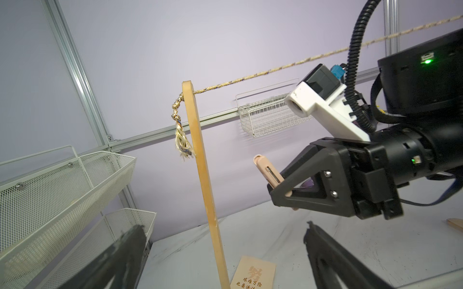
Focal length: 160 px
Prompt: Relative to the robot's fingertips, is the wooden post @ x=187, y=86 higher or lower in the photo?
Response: higher

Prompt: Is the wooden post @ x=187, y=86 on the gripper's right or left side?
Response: left

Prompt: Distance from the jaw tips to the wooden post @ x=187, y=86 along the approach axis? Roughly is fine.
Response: 15 cm

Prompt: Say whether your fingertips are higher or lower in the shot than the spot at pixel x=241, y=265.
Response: higher

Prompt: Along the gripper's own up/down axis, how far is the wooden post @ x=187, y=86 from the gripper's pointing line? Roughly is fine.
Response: up 5 cm

